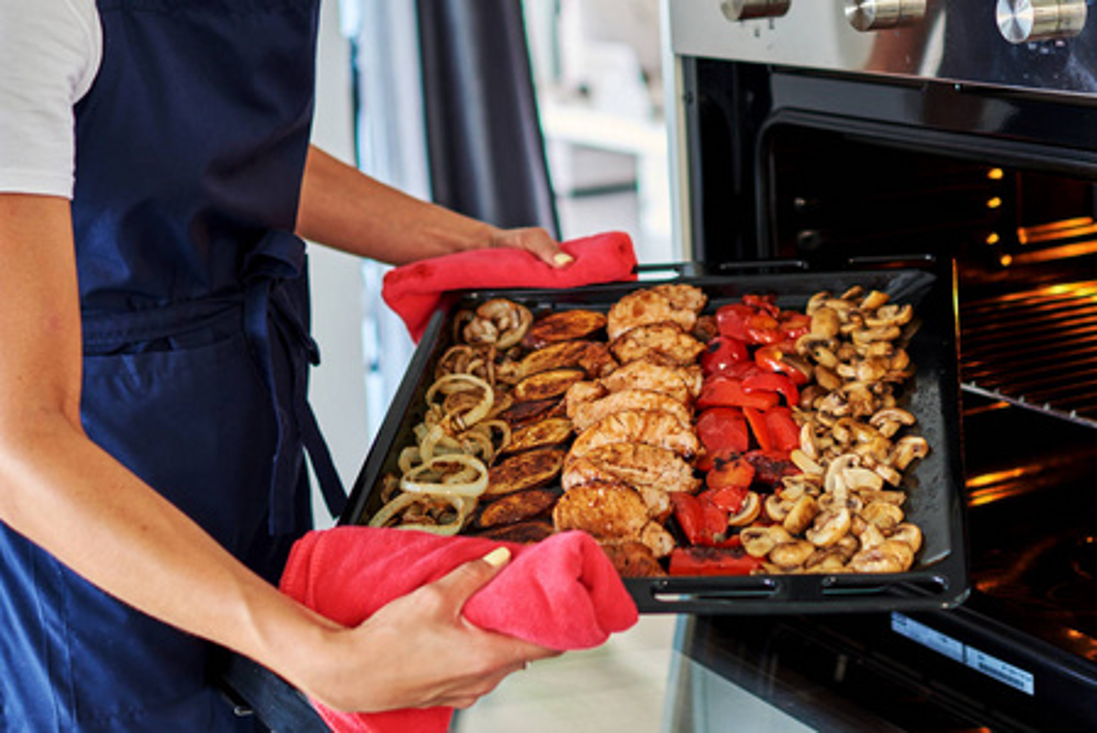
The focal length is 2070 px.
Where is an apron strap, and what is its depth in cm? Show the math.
Location: (291, 375)
Endpoints: (272, 233), (294, 528)
Apparent size = sqrt((294 - 272)^2 + (528 - 233)^2) = 296 px
Physical size: about 23.9 cm
Distance = focal length * physical size / apparent size = 2070 * 23.9 / 296 = 167.1 cm
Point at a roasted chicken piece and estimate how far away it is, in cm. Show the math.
Location: (631, 467)
Endpoints: (568, 463), (699, 480)
Apparent size = sqrt((699 - 568)^2 + (480 - 463)^2) = 132 px
Physical size: about 10.0 cm
Distance = focal length * physical size / apparent size = 2070 * 10.0 / 132 = 156.8 cm
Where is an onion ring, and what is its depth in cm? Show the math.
Location: (421, 526)
Endpoints: (375, 514), (475, 506)
Apparent size = sqrt((475 - 375)^2 + (514 - 506)^2) = 100 px
Physical size: about 7.5 cm
Distance = focal length * physical size / apparent size = 2070 * 7.5 / 100 = 155.2 cm
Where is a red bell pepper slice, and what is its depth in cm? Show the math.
Location: (712, 560)
Endpoints: (670, 560), (761, 560)
Apparent size = 761 - 670 = 91 px
Physical size: about 6.3 cm
Distance = focal length * physical size / apparent size = 2070 * 6.3 / 91 = 143.3 cm
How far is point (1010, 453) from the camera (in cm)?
181.3
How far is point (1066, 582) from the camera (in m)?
1.629
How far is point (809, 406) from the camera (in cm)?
162.9
